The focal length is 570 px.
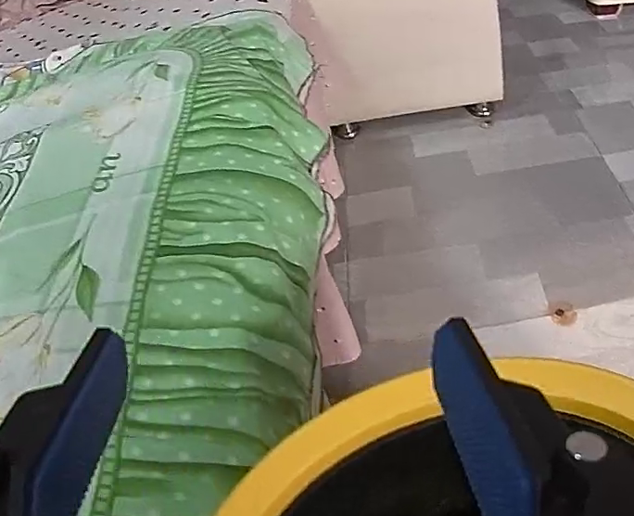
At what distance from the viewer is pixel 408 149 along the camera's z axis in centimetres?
132.8

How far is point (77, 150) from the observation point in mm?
599

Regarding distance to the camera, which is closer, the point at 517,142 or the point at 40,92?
the point at 40,92

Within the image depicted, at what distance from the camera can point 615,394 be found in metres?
0.249

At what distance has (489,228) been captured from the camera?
43.10 inches

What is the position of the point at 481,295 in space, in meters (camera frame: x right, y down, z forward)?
(0.291, 0.070, 0.982)

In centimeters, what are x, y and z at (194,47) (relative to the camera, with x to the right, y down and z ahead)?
(-16.4, -28.0, 71.7)

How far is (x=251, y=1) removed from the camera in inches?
38.89

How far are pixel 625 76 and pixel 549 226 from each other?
0.660m

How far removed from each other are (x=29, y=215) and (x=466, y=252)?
784 millimetres

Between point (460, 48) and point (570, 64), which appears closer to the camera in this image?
point (460, 48)

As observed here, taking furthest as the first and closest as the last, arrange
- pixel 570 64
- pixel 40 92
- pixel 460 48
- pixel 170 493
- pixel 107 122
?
pixel 570 64 → pixel 460 48 → pixel 40 92 → pixel 107 122 → pixel 170 493

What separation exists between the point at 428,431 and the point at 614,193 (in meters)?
0.995

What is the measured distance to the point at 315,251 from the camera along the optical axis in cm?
51.3

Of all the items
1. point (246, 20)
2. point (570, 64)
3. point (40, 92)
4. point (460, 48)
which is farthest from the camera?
point (570, 64)

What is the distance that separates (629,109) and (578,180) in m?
0.333

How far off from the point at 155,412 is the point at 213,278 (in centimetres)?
11.6

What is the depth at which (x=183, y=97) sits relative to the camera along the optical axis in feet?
1.982

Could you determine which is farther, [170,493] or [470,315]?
[470,315]

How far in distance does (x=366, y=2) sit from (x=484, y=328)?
28.29 inches

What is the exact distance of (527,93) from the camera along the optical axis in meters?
1.392

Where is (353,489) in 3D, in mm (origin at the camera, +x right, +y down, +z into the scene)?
(21, 127, 294)

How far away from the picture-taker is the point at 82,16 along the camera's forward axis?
132.9cm
